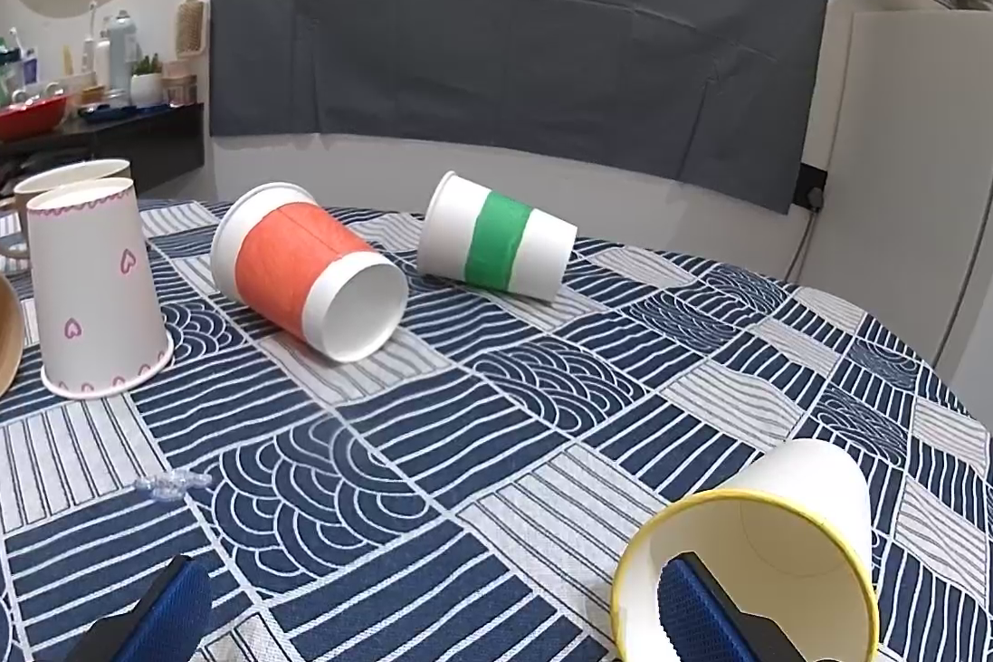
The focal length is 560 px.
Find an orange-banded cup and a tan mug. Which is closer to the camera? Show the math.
Orange-banded cup: pixel (285, 257), depth: about 25.2 cm
Tan mug: pixel (84, 171), depth: about 37.2 cm
Compare the depths: 25.2 < 37.2
Closer to the camera: orange-banded cup
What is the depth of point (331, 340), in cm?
25.6
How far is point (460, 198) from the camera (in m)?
0.33
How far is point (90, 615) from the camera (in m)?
0.14
